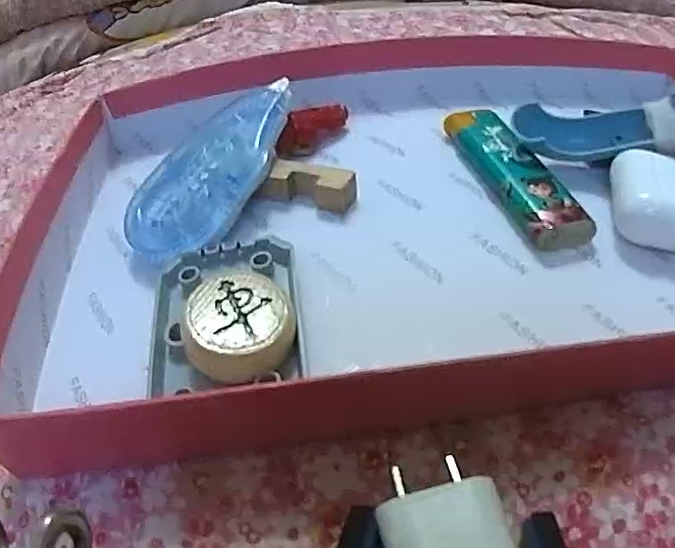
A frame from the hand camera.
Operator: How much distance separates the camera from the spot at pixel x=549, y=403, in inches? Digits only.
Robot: 5.2
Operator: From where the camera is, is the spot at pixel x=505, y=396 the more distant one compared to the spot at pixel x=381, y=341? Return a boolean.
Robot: False
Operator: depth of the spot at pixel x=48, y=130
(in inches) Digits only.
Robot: 13.5
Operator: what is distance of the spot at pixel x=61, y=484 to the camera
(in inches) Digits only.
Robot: 5.5
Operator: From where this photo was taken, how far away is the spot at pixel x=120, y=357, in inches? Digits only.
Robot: 6.5
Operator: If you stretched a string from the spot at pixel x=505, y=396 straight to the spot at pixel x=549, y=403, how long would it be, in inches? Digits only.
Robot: 0.7
